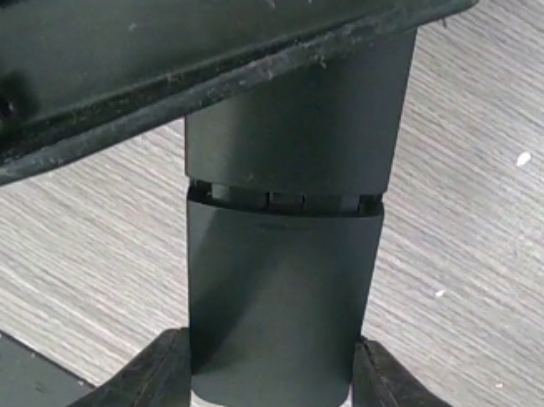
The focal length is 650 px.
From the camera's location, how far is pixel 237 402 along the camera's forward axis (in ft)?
0.470

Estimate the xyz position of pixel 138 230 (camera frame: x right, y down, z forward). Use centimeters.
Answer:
(-5.7, 1.2, 27.9)

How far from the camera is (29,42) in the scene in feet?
0.318

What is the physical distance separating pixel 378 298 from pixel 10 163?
0.652 feet

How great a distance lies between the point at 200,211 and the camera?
0.124 metres

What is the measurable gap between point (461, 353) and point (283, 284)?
0.166 metres

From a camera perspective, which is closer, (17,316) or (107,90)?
(107,90)

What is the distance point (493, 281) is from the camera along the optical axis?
25.8 centimetres

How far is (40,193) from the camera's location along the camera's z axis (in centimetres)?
28.4

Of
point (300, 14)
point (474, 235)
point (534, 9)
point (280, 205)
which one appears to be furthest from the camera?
point (474, 235)

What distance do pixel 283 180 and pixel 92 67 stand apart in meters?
0.038

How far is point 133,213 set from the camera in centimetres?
27.8

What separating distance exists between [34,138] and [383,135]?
59mm

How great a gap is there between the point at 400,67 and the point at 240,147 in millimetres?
31

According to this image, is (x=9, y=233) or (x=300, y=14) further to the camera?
(x=9, y=233)

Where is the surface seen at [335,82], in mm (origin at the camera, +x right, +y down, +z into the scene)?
(11, -20, 111)

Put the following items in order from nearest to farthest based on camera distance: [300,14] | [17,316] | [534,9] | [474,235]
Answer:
[300,14]
[534,9]
[474,235]
[17,316]

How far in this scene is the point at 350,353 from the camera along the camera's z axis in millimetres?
139

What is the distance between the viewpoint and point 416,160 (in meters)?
0.252

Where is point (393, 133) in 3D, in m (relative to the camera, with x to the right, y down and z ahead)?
(0.022, -0.012, 0.120)

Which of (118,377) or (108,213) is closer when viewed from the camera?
(118,377)

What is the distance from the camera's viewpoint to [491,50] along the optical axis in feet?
0.779

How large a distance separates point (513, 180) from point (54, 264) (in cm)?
19.7
